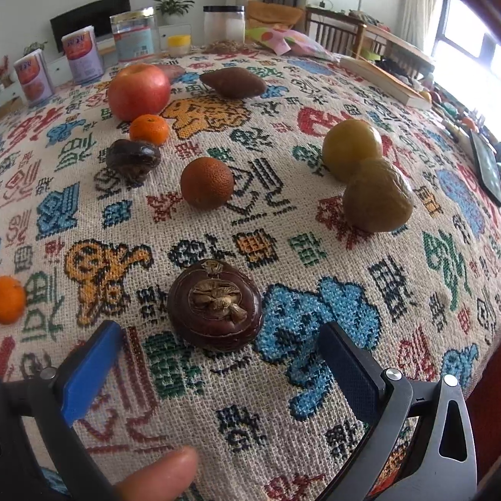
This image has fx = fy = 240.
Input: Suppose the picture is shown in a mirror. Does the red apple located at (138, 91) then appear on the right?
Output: yes
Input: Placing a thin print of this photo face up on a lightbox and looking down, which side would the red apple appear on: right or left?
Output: left
